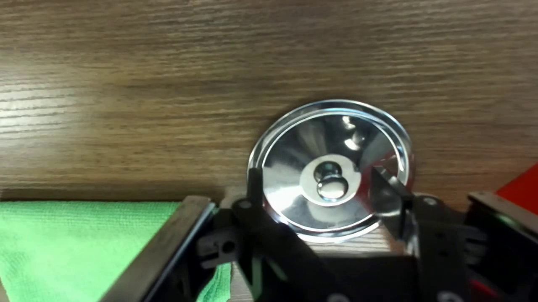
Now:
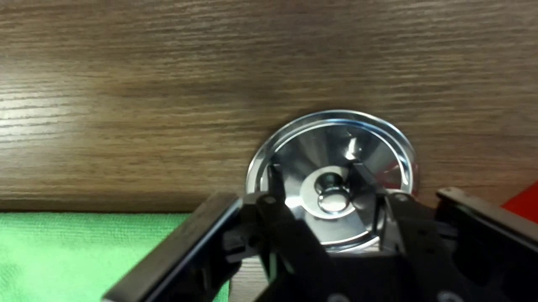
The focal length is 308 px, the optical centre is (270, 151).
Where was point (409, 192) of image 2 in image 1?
[405, 179]
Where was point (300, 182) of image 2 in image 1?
[299, 170]
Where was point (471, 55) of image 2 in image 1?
[465, 46]
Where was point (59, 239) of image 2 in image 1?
[66, 227]
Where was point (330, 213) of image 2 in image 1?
[329, 200]
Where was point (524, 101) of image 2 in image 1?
[516, 90]
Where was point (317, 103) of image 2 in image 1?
[316, 93]
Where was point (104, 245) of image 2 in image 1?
[110, 232]
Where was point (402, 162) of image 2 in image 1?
[398, 150]
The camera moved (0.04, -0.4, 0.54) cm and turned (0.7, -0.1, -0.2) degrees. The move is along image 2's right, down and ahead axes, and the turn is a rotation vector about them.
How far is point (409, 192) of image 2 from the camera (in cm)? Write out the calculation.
Match in image 1: (405, 179)
Lens distortion: small
Corrected for the turn = (405, 179) rotated by (-0.7, 0.1, 0.2) degrees = (406, 183)
Disparity in y = 183 - 192 = -9 px, too small to triangulate
Estimated depth: about 17.7 cm
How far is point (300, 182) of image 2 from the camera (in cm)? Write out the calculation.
Match in image 1: (299, 170)
Lens distortion: small
Corrected for the turn = (299, 170) rotated by (-0.7, 0.1, 0.2) degrees = (299, 174)
Disparity in y = 174 - 182 = -8 px, too small to triangulate
Estimated depth: about 15.5 cm
